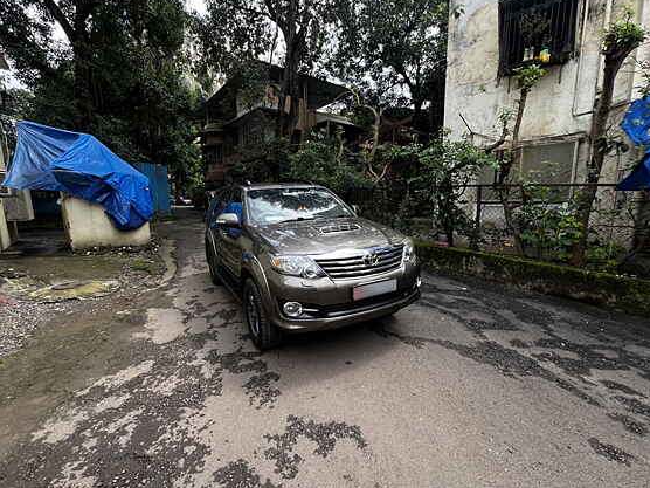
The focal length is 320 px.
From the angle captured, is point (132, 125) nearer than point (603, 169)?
No

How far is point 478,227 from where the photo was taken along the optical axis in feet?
18.9

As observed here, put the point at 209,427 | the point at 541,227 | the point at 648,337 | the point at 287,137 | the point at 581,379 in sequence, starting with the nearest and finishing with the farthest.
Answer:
the point at 209,427 < the point at 581,379 < the point at 648,337 < the point at 541,227 < the point at 287,137

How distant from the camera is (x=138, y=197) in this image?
26.1 ft

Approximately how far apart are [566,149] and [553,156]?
250mm

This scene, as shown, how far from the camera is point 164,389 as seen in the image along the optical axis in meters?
2.66

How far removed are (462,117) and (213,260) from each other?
7037 millimetres

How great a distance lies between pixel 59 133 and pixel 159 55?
637cm

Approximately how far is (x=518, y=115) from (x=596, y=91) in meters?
2.38

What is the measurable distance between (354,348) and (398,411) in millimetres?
914

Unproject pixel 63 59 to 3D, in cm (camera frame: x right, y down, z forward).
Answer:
(-996, -702, 1196)

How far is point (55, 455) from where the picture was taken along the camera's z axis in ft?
6.49

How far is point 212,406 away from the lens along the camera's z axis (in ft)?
7.95

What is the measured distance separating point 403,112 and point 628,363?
1462 centimetres

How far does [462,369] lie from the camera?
9.46 feet

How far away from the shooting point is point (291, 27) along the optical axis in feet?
37.8

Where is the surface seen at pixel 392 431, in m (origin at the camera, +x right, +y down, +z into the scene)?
(0.45, 1.25, 2.14)

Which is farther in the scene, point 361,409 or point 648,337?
point 648,337

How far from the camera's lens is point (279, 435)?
2117 mm

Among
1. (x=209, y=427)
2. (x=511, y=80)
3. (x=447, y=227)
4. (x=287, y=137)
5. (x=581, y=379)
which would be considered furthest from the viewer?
(x=287, y=137)

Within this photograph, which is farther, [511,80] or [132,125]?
[132,125]

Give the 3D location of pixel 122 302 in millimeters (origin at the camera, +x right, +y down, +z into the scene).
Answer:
(-3064, 881, 4730)

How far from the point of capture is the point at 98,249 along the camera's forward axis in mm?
7644
